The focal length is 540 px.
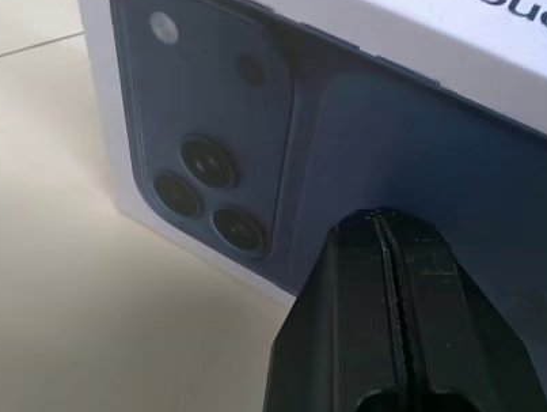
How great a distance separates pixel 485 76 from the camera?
7.3cm

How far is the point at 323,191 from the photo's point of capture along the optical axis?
102 millimetres

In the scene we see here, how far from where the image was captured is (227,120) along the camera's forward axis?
10.5 centimetres

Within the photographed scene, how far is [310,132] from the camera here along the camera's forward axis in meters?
0.095

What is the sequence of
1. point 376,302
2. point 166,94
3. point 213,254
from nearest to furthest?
point 376,302 < point 166,94 < point 213,254

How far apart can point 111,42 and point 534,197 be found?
8.4 centimetres

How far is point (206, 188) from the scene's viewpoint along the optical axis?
0.122 meters

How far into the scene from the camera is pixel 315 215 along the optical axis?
0.108 metres

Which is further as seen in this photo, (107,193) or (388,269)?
(107,193)

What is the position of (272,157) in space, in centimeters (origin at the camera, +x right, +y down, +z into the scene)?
(0.0, -1.0, 10.4)

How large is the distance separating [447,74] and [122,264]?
10.4 cm

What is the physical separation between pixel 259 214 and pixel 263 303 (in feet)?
0.123

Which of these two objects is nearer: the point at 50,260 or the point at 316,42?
the point at 316,42

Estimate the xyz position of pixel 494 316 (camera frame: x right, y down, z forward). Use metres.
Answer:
(0.030, 0.015, 0.070)

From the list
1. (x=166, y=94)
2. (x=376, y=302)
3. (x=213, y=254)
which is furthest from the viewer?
(x=213, y=254)

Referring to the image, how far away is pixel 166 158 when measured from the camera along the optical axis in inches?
4.86

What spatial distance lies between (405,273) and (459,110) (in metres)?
0.026

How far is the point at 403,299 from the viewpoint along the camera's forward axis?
2.73 inches

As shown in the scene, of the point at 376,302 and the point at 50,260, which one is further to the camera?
the point at 50,260

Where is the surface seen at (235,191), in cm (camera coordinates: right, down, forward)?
(-0.8, -0.3, 11.7)

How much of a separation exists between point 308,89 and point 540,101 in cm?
3.7

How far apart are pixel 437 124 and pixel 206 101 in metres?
0.046

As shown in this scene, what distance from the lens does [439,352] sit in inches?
2.37
